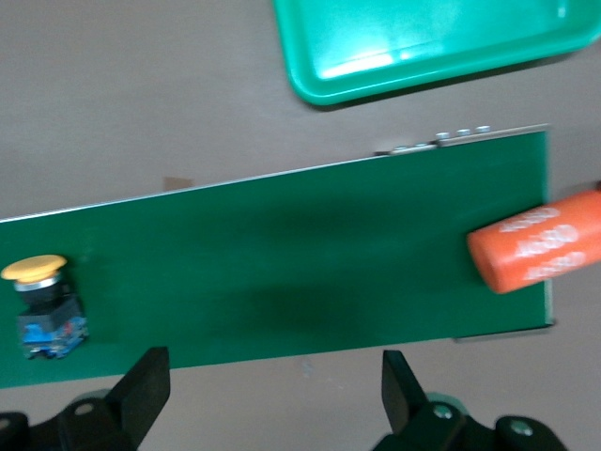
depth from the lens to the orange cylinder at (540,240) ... 9.7 inches.
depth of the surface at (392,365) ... 5.2 inches.
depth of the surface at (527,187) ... 10.3 inches.
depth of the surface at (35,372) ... 12.4 inches.
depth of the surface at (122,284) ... 11.6 inches.
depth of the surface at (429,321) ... 11.2 inches.
